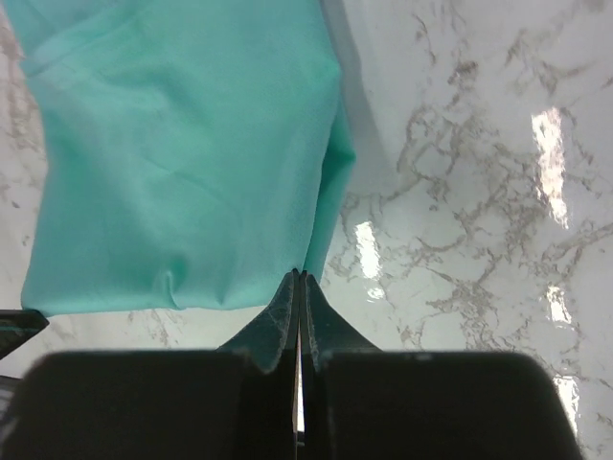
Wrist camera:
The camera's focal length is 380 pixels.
- How much distance separates the camera from the spot at pixel [349, 238]? Use centimeters.
= 21.7
- From the camera's viewpoint, is the spot at pixel [306, 66] closer in than the spot at pixel [44, 33]? (Y/N)
= Y
- Estimate depth: the spot at pixel [155, 289]. Use centimeters.
= 25.2
- Range to the spot at pixel [216, 228]? Use centimeters.
= 24.5
- Estimate the distance from the camera to the spot at pixel [163, 187]. Use centimeters.
= 25.3
